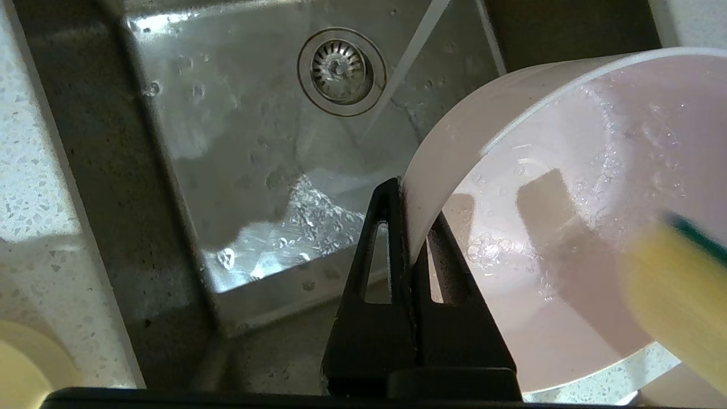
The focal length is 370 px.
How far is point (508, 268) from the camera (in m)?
0.192
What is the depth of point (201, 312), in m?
0.398
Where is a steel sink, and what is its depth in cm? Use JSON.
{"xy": [227, 170], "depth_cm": 44.2}
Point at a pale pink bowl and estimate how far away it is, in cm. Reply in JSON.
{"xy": [568, 244], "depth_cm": 18.8}
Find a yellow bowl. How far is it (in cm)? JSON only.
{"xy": [23, 363], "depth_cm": 17.4}
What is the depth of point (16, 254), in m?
0.201
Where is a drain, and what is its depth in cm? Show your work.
Location: (342, 71)
Edges: (322, 109), (360, 34)
Size in pixels = √((360 − 322)² + (109 − 34)²) = 84 px
True size ≈ 11.7 cm
Depth = focal length × true size ÷ size in pixels = 370 × 11.7 ÷ 84 = 51.5 cm
